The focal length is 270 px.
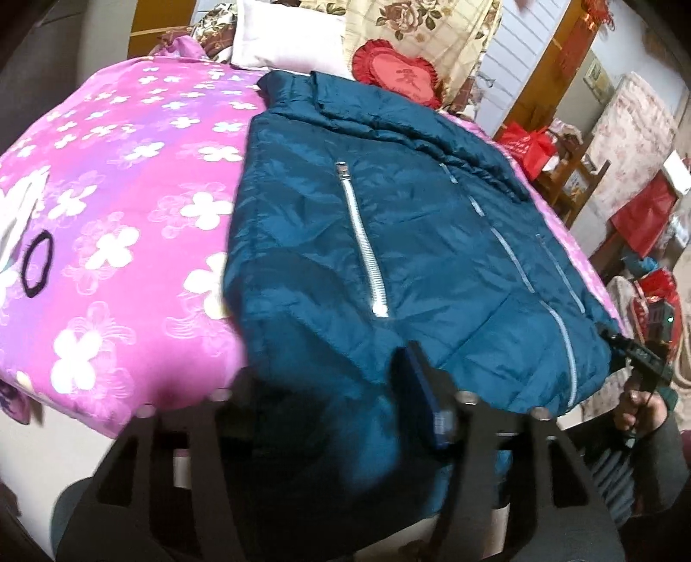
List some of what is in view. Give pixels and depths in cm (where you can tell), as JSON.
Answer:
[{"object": "pink flowered cover", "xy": [108, 195]}, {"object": "dark teal quilted jacket", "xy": [410, 242], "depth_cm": 18.9}]

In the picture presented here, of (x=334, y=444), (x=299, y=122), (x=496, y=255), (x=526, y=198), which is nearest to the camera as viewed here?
(x=334, y=444)

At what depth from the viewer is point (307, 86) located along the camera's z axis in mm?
302

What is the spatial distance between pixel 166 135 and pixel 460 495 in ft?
1.157

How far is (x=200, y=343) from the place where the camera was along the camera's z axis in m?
0.115

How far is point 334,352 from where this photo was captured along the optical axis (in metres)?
0.109

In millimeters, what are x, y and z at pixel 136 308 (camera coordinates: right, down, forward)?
(-109, 13, 110)

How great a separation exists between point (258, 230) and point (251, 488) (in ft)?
0.416

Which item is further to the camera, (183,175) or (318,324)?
(183,175)

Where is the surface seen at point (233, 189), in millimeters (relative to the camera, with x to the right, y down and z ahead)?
(-87, -76, 192)

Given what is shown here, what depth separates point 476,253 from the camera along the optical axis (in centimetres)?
20.7

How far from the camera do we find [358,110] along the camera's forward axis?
29.7 centimetres

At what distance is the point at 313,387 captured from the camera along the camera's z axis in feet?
0.310

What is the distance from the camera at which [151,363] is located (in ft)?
0.324

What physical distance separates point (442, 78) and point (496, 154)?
35.91 inches

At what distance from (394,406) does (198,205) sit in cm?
17.9

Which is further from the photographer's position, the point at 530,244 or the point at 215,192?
the point at 530,244

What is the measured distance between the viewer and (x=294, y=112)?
268 millimetres
